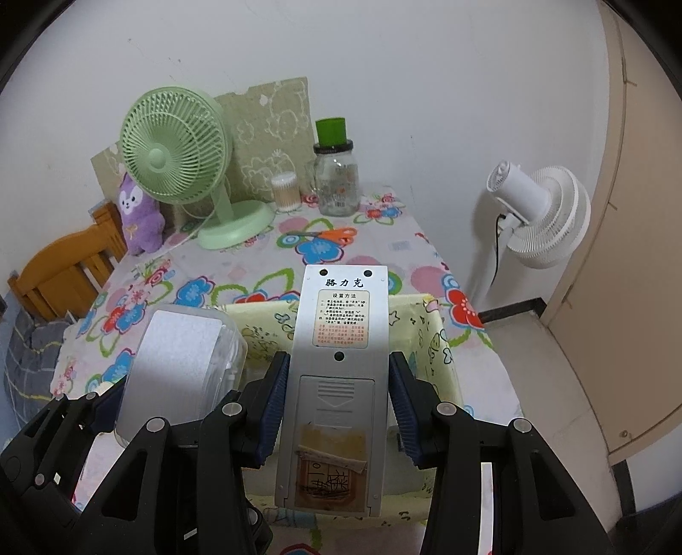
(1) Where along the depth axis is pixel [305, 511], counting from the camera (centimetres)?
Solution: 7.7 cm
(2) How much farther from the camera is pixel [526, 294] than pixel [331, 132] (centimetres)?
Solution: 67.7 cm
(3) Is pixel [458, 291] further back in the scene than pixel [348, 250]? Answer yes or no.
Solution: no
